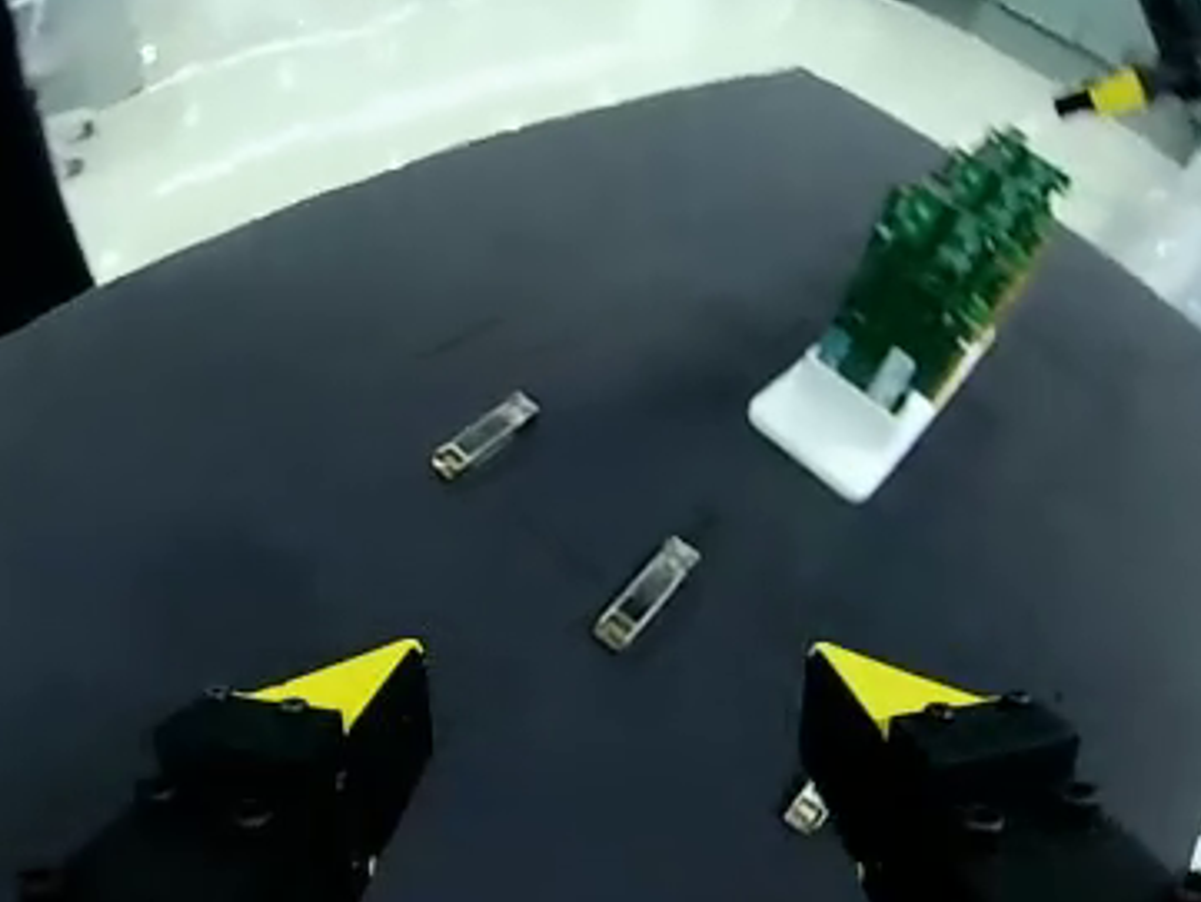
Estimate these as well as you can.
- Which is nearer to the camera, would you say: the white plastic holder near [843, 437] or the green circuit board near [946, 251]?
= green circuit board
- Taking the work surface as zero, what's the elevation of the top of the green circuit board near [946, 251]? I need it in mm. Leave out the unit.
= 150
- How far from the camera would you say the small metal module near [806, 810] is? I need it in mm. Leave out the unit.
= 233
